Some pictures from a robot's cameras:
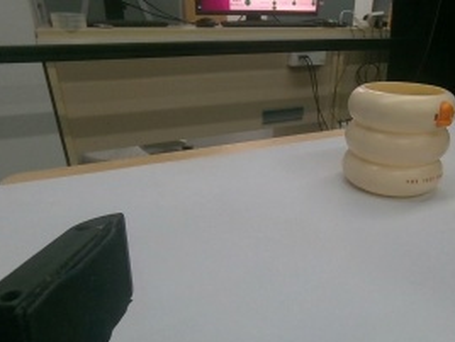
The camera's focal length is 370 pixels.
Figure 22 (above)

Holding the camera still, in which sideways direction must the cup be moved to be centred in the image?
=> left
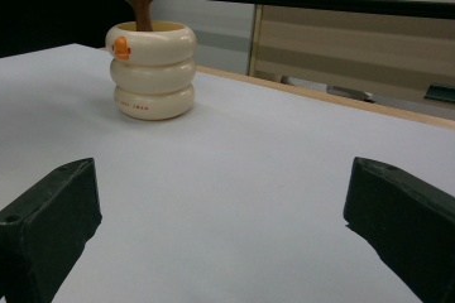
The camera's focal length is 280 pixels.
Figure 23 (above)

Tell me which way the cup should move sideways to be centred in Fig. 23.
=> right
